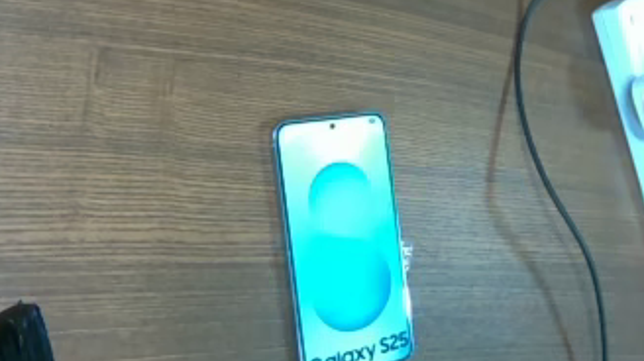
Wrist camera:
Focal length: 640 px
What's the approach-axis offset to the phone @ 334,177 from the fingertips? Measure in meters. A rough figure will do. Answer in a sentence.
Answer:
The gripper's remaining advance to be level with the phone @ 334,177 is 0.24 meters.
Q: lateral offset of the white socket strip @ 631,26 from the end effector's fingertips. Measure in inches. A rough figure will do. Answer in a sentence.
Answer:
To line the gripper up with the white socket strip @ 631,26, it needs to move 8 inches to the right.
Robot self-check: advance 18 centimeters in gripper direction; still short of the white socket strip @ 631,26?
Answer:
yes
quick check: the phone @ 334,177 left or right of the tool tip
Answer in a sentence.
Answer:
With the gripper as reference, the phone @ 334,177 sits to the left.
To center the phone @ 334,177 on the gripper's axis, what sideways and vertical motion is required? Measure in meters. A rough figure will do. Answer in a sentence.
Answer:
It's 0.02 meters to the left and 0.12 meters down in the gripper's frame.
